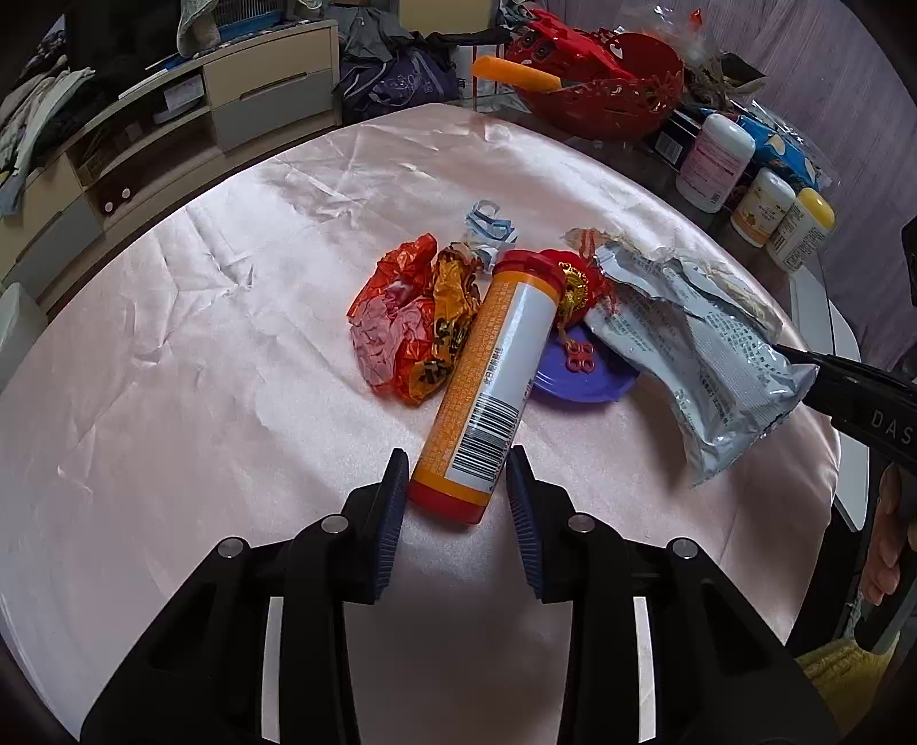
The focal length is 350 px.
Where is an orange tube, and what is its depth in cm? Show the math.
Location: (492, 379)
Opposite edges: (454, 370), (527, 399)
Apparent size = sqrt((527 - 454)**2 + (399 - 370)**2) = 79 px
Real size ~ 2.6 cm
Depth = focal length * real size / apparent size = 350 * 2.6 / 79 = 11.5 cm
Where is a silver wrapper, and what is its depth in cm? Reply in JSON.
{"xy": [697, 350], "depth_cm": 11.5}
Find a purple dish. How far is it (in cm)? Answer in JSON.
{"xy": [579, 381], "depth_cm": 15.3}
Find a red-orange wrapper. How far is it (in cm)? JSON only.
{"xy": [413, 321], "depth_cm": 12.6}
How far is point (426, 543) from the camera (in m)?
0.118
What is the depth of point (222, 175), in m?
0.902
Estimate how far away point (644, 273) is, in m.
0.145
